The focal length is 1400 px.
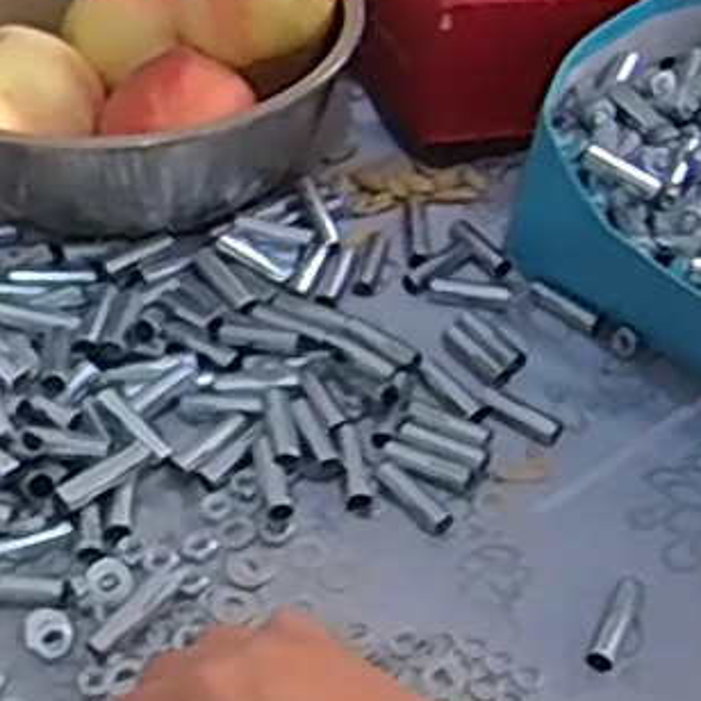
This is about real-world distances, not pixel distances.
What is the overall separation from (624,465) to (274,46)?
0.276 metres

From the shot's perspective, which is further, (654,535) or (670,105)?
(670,105)

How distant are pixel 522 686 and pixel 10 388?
0.803 ft

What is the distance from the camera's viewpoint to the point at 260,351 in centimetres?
64.2

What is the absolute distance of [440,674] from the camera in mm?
524

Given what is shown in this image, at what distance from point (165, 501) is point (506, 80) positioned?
10.97 inches

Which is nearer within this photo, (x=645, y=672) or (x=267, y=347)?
(x=645, y=672)

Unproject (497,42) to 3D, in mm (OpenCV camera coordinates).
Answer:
(73, -155, 695)

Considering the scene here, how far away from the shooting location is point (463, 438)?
0.602 m

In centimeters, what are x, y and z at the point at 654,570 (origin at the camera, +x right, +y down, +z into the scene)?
(12.2, 8.9, 55.6)

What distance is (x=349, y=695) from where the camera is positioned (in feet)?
1.425

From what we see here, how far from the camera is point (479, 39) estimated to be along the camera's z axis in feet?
2.259

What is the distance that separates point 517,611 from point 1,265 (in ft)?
0.981

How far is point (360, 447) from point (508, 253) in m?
0.147

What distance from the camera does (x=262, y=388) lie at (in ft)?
2.026

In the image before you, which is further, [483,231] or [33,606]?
[483,231]

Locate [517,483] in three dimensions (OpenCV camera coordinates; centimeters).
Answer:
(7.1, 5.6, 59.0)

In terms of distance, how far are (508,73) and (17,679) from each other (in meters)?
0.374

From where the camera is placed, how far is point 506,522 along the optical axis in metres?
0.576

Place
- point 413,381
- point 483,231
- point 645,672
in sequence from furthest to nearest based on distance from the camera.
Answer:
point 483,231 > point 413,381 > point 645,672

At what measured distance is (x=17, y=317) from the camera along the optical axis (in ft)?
2.108

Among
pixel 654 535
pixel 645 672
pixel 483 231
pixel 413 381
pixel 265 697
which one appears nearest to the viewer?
pixel 265 697

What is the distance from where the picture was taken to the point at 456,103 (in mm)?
706
